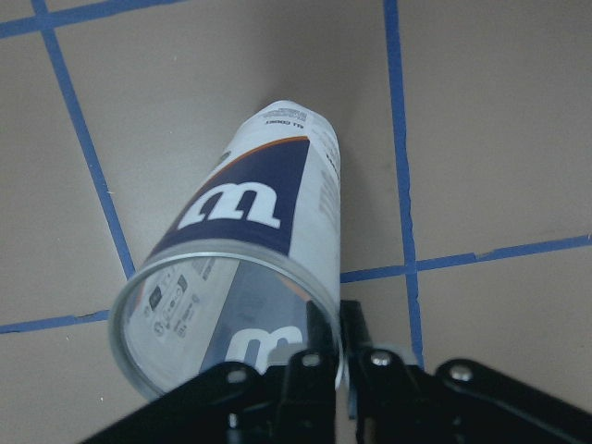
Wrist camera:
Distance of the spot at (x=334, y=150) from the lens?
~0.264 m
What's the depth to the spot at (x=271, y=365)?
~0.114 m
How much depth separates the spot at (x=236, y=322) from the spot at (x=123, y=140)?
~0.141 m
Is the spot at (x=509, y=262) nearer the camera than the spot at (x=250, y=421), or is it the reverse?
The spot at (x=250, y=421)
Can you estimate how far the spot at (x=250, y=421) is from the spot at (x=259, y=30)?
~0.282 m
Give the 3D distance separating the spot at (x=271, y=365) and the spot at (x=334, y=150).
~0.174 m
